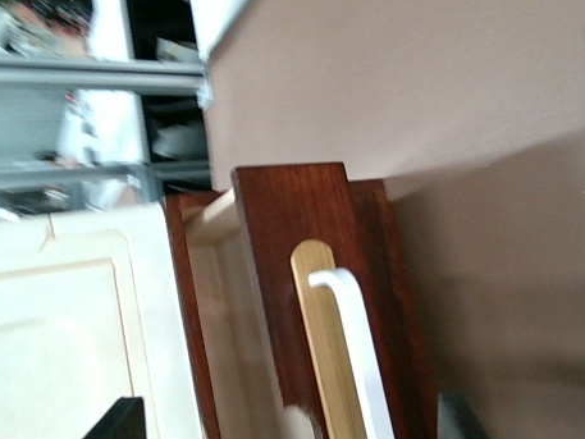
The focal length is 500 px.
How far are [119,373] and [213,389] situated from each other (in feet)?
0.218

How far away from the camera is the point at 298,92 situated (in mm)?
580

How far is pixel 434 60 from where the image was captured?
15.24 inches

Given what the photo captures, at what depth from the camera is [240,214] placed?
0.956 feet

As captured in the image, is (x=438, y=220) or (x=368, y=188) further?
(x=368, y=188)

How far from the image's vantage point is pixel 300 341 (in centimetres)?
28.3

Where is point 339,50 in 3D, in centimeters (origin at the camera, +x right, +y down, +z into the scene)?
(4.8, -17.1, 50.0)

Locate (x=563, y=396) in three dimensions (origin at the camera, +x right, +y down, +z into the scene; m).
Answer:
(0.183, 0.119, 0.322)

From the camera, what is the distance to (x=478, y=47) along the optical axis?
349mm

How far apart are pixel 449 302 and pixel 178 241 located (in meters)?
0.225

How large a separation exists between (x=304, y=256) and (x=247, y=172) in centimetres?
5.9

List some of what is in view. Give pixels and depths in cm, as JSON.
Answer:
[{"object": "pale tan strip", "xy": [333, 392], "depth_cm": 27.2}]

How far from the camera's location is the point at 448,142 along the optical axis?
386 millimetres

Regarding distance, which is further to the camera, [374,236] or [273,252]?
[374,236]

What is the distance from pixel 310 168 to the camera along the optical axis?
31.3 centimetres

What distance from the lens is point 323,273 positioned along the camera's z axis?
277mm

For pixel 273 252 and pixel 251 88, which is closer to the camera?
pixel 273 252

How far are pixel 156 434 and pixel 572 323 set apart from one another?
0.287 m
